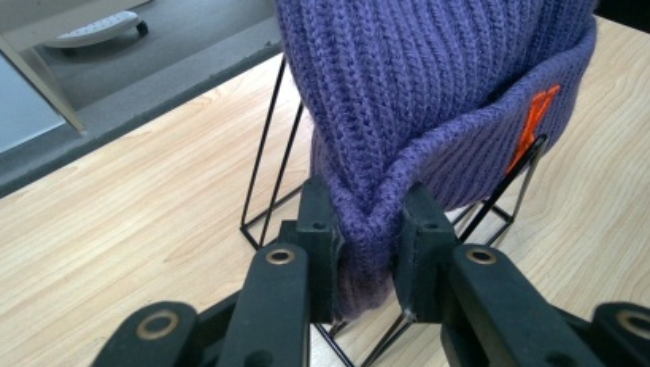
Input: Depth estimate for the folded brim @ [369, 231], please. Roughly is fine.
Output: 8 cm
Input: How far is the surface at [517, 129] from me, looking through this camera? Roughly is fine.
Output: 10 cm
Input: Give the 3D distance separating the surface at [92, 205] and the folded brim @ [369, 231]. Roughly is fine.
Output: 35 cm
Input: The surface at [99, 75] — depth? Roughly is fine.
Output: 140 cm
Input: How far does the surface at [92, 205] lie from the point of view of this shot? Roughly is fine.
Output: 34 cm
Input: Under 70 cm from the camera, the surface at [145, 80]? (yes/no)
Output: no
